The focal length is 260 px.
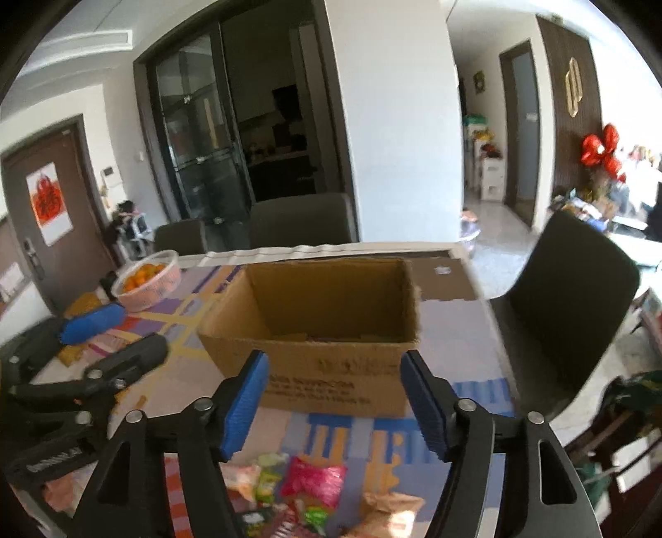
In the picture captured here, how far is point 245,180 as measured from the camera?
5.016 feet

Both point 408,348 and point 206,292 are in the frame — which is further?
point 206,292

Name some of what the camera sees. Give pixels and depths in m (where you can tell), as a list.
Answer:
- pink packet (314, 475): 0.216 m
- brown bag (389, 513)
- open brown cardboard box (326, 331): 0.404 m

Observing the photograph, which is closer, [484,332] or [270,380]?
[270,380]

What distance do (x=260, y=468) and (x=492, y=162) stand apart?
12.002ft

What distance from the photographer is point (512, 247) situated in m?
1.921

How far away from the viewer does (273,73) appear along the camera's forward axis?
2552mm

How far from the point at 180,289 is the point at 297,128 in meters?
3.310

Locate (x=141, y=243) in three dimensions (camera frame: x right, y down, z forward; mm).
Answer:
(-1686, -361, 1732)

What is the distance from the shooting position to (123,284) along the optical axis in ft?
2.056

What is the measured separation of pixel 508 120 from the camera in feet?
6.946

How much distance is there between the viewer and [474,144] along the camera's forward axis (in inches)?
111.13

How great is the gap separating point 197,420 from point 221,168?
1871mm

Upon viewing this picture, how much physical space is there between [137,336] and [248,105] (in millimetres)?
3728

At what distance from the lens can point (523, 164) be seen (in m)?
2.303

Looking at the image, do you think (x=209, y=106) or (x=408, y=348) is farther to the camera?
(x=209, y=106)

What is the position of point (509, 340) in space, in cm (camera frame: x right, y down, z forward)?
(49.5, 15.8, 58.7)

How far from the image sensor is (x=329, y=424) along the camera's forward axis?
29.5 centimetres
